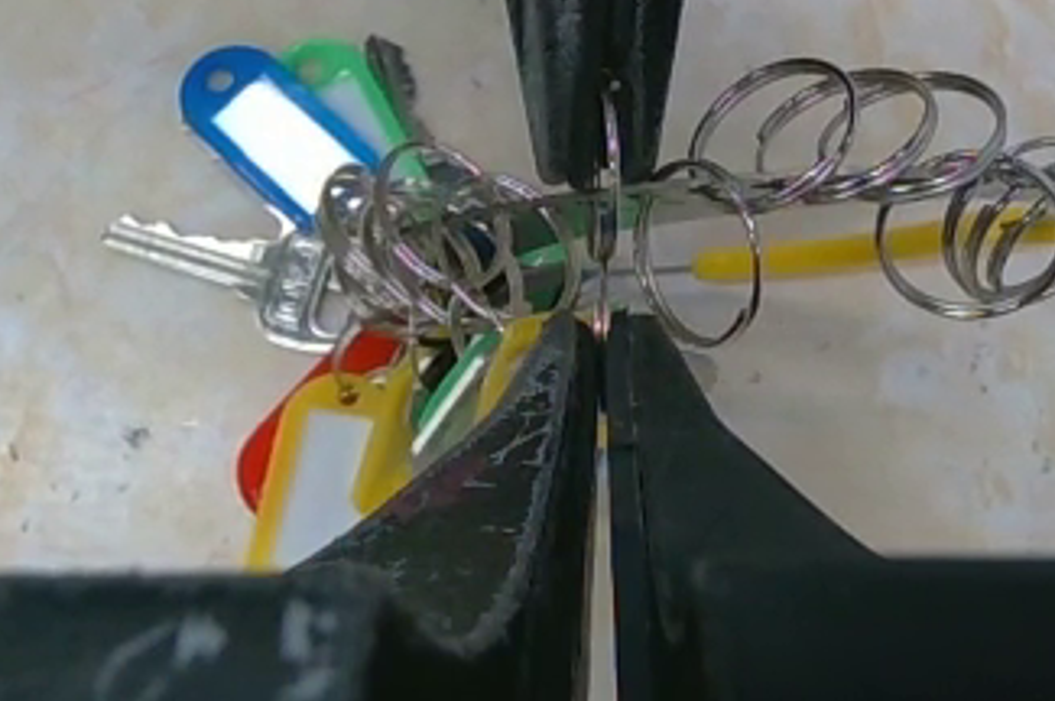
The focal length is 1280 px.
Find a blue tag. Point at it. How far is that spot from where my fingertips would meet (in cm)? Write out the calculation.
Where the fingertips would meet: pixel (613, 345), depth ≈ 14.9 cm
Blue tag: pixel (267, 128), depth ≈ 25.5 cm
Ahead = object depth - fingertip depth = 25.5 - 14.9 = 10.6 cm
Right of the fingertips ≈ -7.2 cm
Down from the fingertips ≈ -2.9 cm
Straight-line distance = sqrt(ahead^2 + right^2 + down^2) = sqrt(10.6^2 + (-7.2)^2 + (-2.9)^2) = 13.1 cm
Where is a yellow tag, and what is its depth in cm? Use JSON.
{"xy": [345, 423], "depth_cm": 23.2}
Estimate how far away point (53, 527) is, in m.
0.231
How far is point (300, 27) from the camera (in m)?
0.271
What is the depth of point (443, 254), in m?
0.181
